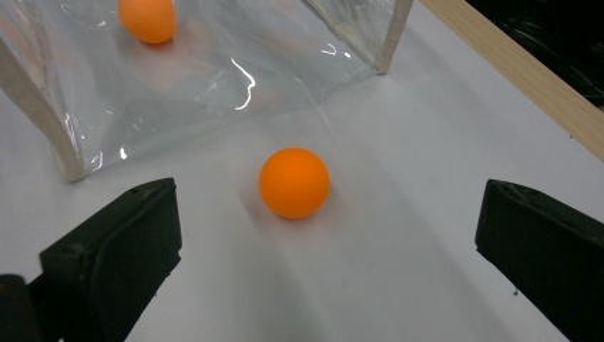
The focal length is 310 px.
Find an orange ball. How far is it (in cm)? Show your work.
Position in the image: (294, 174)
Opposite edges: (259, 183), (329, 183)
Span in pixels = 329 − 259 = 70 px
Physical span ≈ 3.8 cm
Distance from the camera = focal length × physical span / span in pixels = 310 × 3.8 / 70 = 16.8 cm
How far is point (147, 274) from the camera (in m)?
0.069
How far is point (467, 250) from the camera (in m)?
0.190
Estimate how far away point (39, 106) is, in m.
0.128
